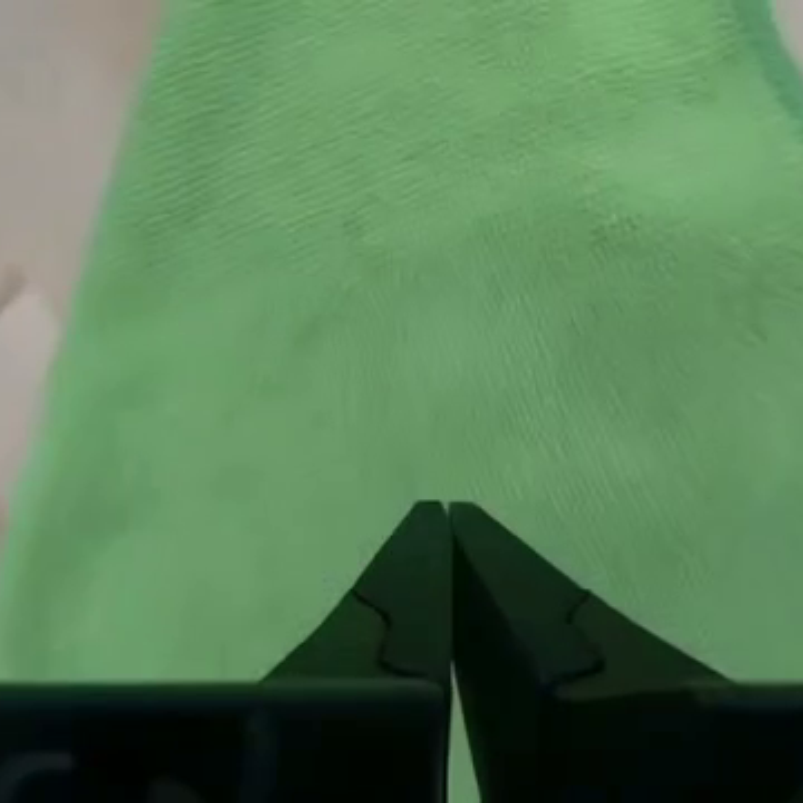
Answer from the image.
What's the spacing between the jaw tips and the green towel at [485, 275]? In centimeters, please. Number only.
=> 6.0
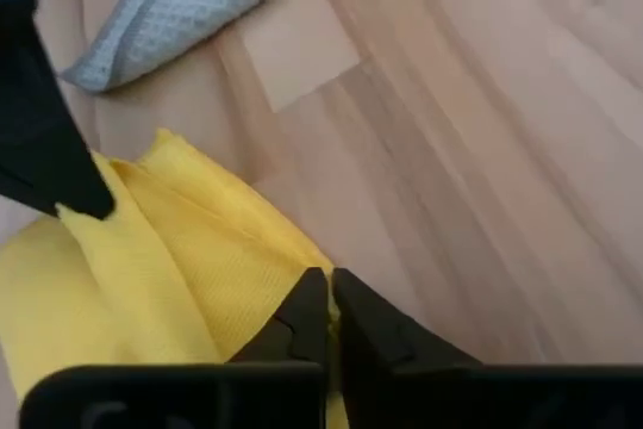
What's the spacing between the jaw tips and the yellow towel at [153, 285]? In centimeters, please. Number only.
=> 6.6
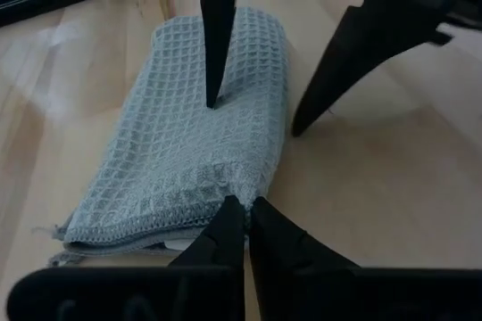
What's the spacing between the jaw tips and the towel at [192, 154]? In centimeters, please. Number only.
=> 4.7
